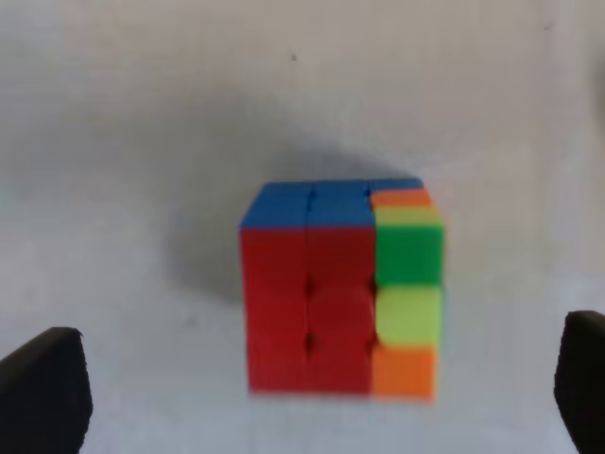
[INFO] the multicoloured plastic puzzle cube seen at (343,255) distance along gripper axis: 3 cm
